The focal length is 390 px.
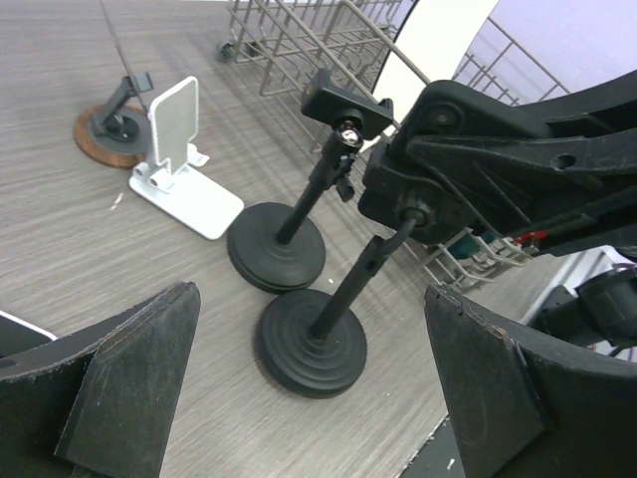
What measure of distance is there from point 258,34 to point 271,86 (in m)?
0.123

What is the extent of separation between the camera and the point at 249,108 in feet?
1.788

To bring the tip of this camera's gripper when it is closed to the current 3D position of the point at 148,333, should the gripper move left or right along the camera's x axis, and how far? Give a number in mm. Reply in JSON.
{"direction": "left", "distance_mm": 43}

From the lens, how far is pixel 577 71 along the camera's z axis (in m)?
0.676

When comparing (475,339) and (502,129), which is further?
(502,129)

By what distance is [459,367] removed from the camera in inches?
4.44

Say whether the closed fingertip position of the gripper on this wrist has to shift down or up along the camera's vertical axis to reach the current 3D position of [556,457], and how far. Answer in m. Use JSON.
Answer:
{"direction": "down", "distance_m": 0.021}

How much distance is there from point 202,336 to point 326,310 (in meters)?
0.116

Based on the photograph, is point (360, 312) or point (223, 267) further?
point (360, 312)

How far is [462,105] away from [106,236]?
1.076 ft

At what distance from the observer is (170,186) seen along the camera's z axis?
1.263 feet

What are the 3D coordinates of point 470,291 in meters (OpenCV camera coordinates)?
(0.201, 0.067, 0.519)

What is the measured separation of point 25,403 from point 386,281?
44.2 centimetres

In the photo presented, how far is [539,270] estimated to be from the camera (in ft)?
2.073

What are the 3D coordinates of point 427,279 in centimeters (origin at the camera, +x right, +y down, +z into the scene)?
(14.2, 5.0, 51.2)

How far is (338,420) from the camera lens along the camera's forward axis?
0.365 meters

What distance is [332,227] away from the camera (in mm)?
491

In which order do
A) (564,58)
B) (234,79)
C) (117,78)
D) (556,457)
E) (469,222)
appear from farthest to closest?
1. (564,58)
2. (234,79)
3. (117,78)
4. (469,222)
5. (556,457)

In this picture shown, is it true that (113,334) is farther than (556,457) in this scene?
Yes

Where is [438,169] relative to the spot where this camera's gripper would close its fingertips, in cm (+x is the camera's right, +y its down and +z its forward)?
(7.1, -5.9, 7.2)

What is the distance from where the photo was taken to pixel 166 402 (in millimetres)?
117

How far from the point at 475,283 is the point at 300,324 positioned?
22.3 cm

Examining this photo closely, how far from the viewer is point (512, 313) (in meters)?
0.548

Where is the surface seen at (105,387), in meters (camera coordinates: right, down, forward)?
(-0.046, 0.031, 0.083)

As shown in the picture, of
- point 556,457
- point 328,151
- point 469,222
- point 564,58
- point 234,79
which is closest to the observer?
point 556,457

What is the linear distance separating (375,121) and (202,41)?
0.394 meters

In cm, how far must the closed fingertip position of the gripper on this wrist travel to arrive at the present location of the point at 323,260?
29.3
